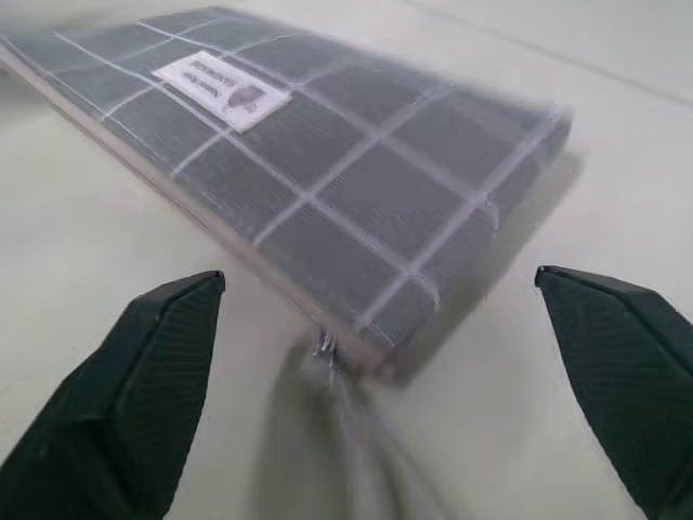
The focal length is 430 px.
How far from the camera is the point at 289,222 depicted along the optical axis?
0.389ft

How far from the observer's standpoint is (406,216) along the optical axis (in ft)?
0.38

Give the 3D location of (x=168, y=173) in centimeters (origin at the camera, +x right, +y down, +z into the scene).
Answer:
(-5.7, -2.8, 14.1)

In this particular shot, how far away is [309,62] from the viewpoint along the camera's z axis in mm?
176

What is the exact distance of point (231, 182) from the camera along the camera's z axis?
13.2 centimetres

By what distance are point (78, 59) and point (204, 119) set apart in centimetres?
8.0

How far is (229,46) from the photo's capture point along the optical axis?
0.19 metres

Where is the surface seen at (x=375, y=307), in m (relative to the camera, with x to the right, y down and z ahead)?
(0.008, 0.011, 0.099)

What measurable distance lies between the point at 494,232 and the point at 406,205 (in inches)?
0.99

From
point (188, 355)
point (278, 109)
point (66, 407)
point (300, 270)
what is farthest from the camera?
point (278, 109)

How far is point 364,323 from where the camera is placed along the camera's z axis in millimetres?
97

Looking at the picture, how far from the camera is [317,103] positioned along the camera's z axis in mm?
152

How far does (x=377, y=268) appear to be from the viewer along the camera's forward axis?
104mm

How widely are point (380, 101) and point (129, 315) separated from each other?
0.378 feet

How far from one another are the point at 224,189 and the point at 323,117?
4.2cm

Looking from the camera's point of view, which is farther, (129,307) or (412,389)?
(412,389)

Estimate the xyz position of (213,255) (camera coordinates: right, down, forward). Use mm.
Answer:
(-43, -1, 144)

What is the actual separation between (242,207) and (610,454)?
0.10m

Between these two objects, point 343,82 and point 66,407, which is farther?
point 343,82

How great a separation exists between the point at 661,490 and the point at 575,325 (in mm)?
30

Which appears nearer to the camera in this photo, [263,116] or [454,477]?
[454,477]

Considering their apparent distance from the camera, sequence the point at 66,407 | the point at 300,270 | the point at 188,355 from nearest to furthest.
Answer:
1. the point at 66,407
2. the point at 188,355
3. the point at 300,270

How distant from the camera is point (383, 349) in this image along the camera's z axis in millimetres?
96
